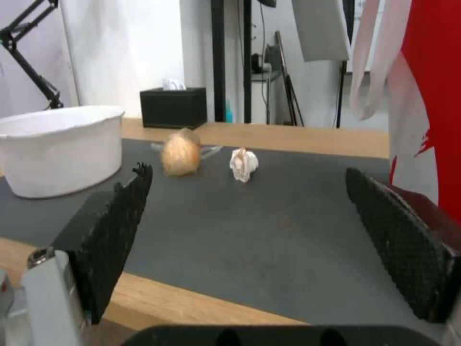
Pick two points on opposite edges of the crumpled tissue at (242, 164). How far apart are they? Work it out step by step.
Physical size ≈ 5.7 cm
Endpoints: (229, 160), (256, 169)
Apparent size = √((256 − 229)² + (169 − 160)²) = 28 px
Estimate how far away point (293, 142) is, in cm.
63.5
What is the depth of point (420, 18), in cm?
19.3
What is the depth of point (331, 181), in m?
0.430
